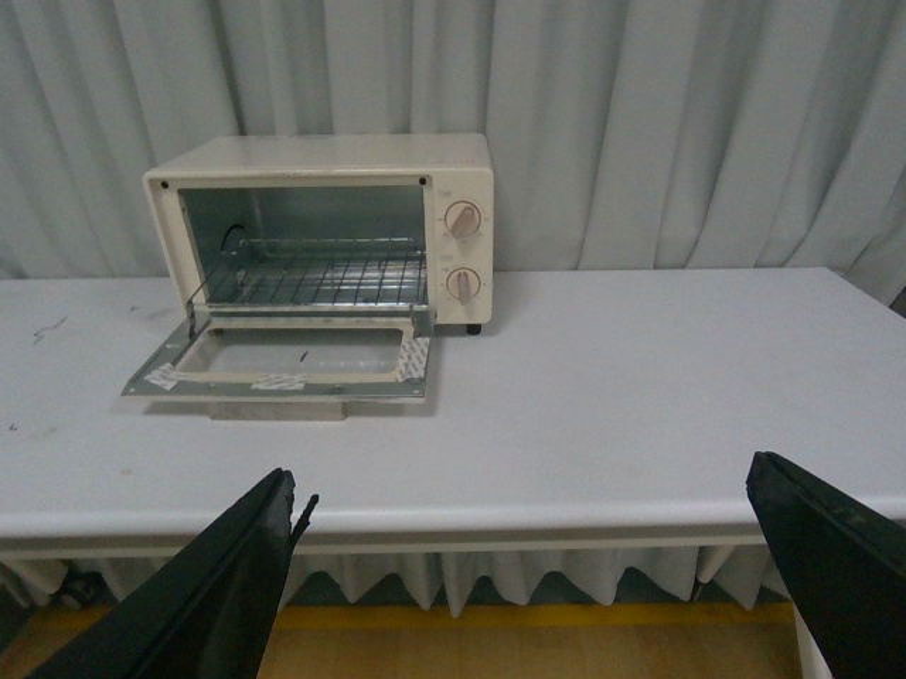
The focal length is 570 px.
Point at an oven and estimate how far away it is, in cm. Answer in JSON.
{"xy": [319, 253], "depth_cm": 76.7}
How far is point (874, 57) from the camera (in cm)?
67.1
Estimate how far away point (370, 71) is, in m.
0.67
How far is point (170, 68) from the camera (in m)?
0.67
